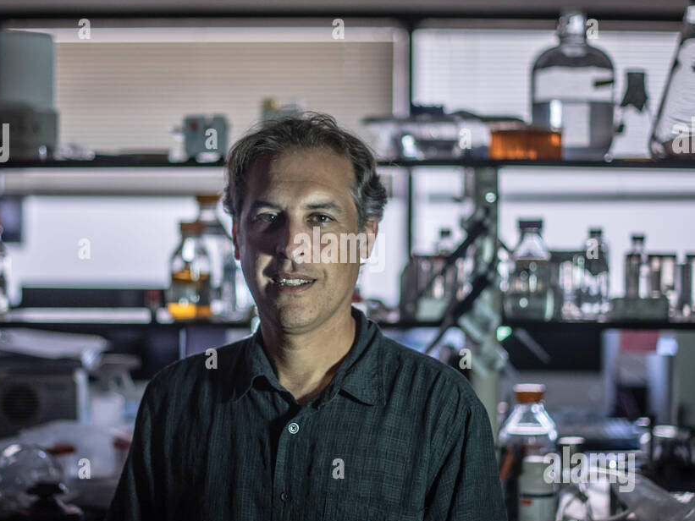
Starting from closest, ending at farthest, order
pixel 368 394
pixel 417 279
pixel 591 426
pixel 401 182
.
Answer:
pixel 368 394, pixel 417 279, pixel 591 426, pixel 401 182

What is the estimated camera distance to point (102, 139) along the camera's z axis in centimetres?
387

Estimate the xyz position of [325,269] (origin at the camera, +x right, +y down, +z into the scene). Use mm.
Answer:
(-32, 13, 1432)

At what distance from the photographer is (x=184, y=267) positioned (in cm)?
212

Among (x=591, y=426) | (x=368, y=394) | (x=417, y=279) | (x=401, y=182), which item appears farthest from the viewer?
(x=401, y=182)

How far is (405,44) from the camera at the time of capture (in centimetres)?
318

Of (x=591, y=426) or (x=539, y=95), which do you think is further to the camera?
(x=591, y=426)

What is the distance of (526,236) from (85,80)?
7.74 ft

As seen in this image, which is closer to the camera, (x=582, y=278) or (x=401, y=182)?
(x=582, y=278)

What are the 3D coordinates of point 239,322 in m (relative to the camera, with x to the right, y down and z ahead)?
(-0.22, 0.13, 2.01)

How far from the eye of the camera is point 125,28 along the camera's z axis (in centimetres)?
325

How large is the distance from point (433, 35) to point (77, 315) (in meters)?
2.15

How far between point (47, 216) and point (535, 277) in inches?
102

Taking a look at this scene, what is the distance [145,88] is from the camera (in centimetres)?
385

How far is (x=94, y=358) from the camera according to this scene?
8.78ft

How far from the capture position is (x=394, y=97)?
12.1 ft

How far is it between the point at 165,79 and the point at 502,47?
4.30ft

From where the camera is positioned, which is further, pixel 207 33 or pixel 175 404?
pixel 207 33

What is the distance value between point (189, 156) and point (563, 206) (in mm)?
2078

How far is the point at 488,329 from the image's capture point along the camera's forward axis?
1.96m

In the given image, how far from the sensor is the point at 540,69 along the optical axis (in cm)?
213

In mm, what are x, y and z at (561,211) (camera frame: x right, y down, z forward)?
(835, -189, 3827)

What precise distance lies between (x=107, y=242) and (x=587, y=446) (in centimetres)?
227
